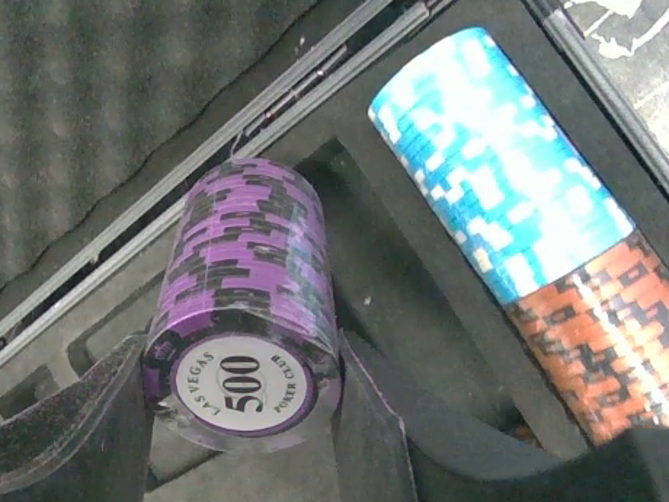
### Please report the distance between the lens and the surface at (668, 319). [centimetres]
Roughly 16.3 centimetres from the viewpoint.

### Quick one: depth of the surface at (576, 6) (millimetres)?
220 millimetres, roughly.

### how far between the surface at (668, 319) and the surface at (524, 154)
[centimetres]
Approximately 5.2 centimetres.

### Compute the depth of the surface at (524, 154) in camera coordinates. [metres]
Approximately 0.167 metres.

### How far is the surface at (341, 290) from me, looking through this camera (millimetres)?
The camera is 225 millimetres from the surface at (341, 290).

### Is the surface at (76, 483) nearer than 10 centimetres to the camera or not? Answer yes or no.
yes

